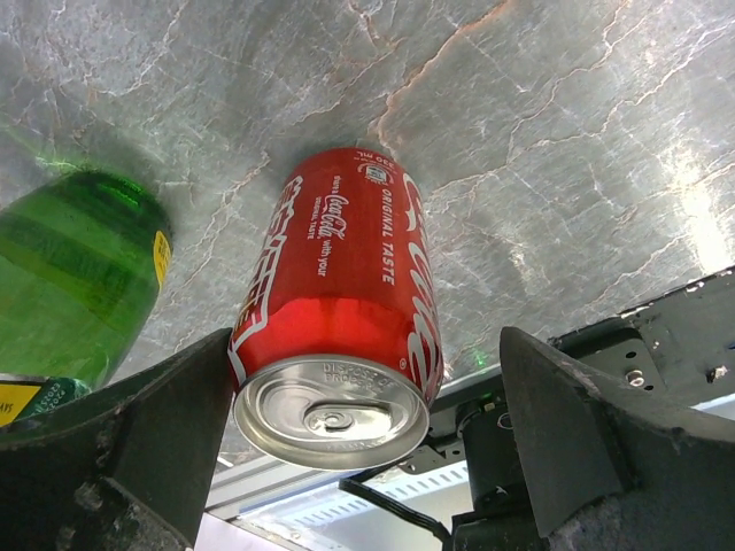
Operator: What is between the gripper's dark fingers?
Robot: A red Coca-Cola can
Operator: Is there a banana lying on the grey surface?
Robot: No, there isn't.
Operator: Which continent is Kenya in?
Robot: Kenya is in Africa.
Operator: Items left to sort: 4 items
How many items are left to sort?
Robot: 4 items
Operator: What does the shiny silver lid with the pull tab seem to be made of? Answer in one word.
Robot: Metal
